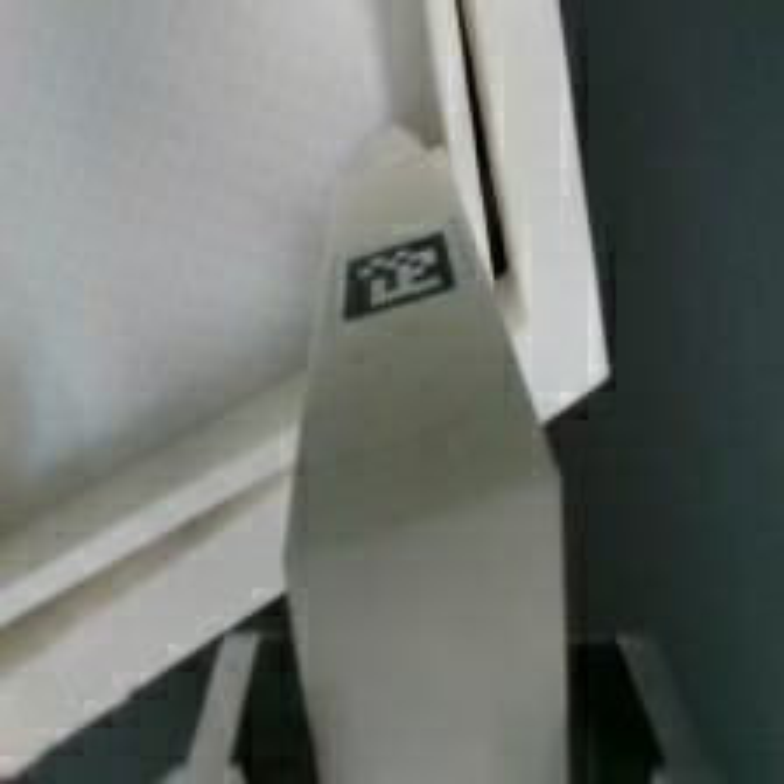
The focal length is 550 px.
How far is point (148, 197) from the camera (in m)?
0.18
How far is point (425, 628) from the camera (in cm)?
7.0
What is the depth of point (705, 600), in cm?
23.1
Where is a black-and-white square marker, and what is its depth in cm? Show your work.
Location: (404, 274)
Edges: (344, 291), (448, 260)
Apparent size = sqrt((448 - 344)**2 + (291 - 260)**2) = 109 px
Physical size ~ 2.2 cm
Depth = focal length * physical size / apparent size = 550 * 2.2 / 109 = 11.1 cm
